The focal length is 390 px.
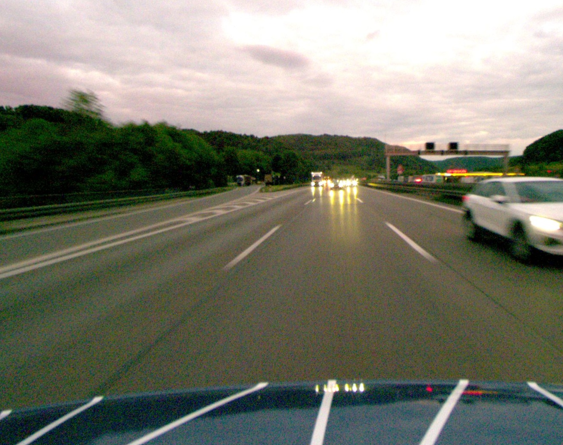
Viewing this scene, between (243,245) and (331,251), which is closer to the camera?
(331,251)

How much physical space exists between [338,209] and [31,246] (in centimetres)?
1298

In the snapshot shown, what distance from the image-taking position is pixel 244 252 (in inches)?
385

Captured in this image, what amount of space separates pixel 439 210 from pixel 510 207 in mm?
2112

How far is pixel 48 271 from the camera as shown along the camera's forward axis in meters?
8.67

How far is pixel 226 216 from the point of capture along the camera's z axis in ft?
64.9

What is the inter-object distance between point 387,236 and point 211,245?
15.8 ft

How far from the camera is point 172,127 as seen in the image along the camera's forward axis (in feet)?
185

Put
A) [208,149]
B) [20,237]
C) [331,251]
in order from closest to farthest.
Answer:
1. [331,251]
2. [20,237]
3. [208,149]

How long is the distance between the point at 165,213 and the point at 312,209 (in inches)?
327

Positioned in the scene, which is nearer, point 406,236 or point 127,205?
point 406,236

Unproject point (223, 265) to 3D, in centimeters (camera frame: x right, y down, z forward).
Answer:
(-114, 86, 841)

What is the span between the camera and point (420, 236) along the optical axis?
9981 mm

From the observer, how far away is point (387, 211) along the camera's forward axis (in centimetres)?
1803

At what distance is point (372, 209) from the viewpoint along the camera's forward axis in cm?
1967

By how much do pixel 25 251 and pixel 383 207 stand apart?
15.6 meters

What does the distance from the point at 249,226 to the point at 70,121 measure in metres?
50.1

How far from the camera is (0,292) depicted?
282 inches

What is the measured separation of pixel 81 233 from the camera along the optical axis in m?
15.0

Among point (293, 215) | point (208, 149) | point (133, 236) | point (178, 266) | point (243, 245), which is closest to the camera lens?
point (178, 266)

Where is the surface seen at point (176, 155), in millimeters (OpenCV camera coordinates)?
(-12522, -8339, 49397)

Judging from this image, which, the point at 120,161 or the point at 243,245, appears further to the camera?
the point at 120,161

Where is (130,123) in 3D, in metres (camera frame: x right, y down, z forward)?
(-18.99, -12.91, 52.30)
